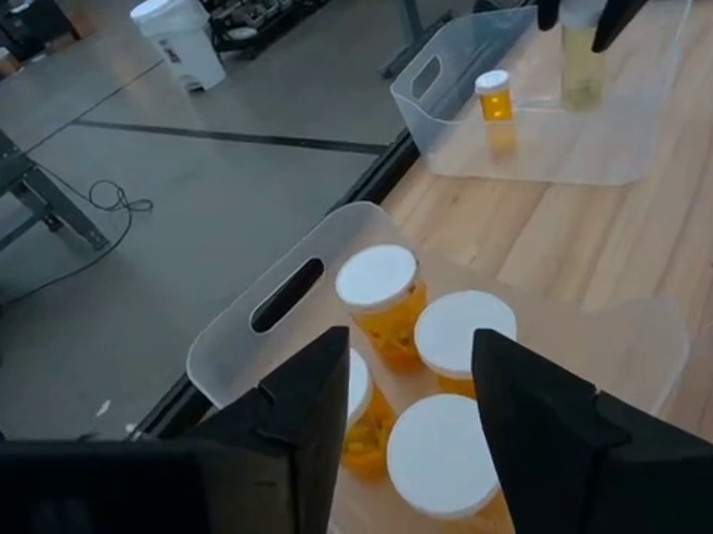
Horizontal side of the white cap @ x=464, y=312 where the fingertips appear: left
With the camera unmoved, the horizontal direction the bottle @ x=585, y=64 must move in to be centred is left.
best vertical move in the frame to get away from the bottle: down
